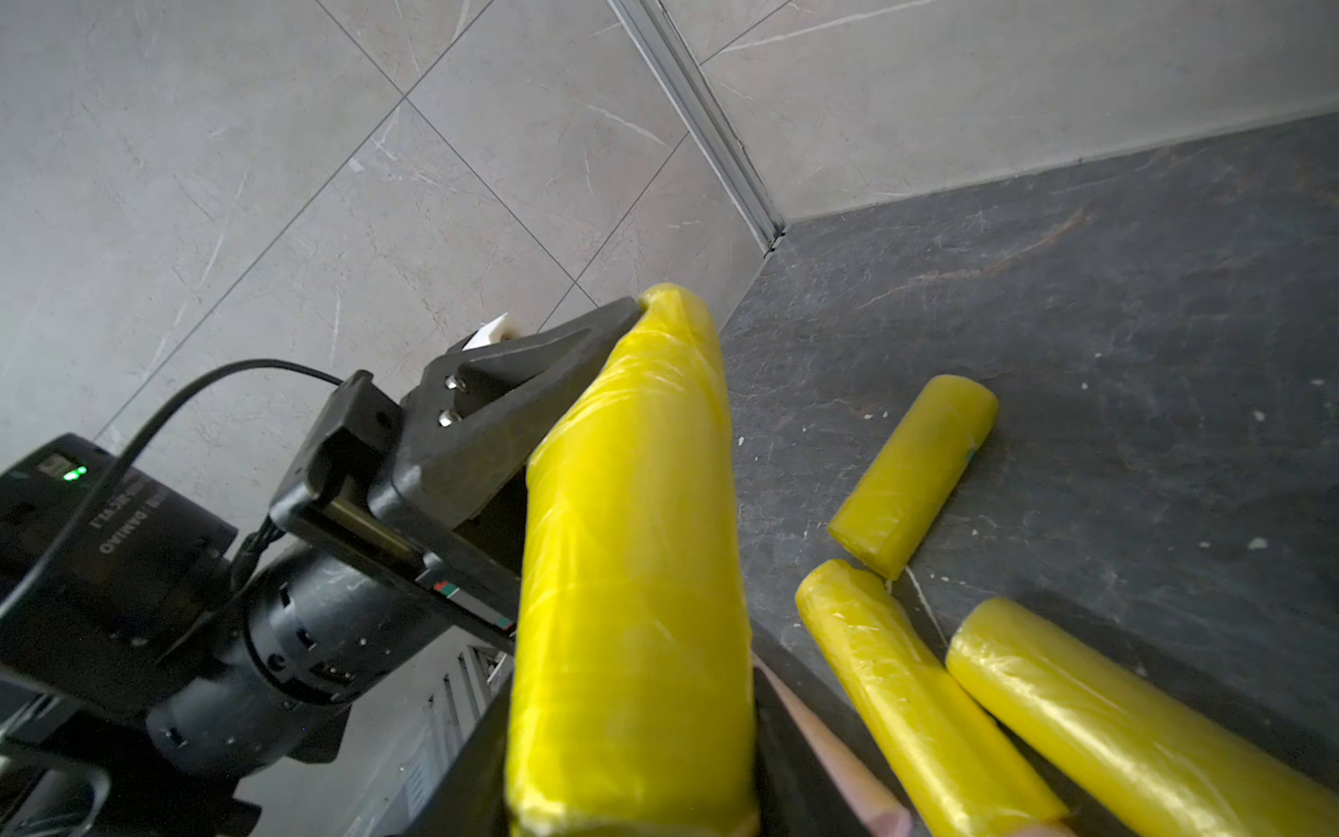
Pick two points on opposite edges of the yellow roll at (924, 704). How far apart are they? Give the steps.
Actual span ~ 4.9 cm
Edge pixels: (877, 743), (953, 681)
Apparent span = sqrt((953 - 877)**2 + (743 - 681)**2) = 98 px
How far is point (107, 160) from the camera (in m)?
0.391
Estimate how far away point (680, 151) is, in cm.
65.2
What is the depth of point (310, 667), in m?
0.138
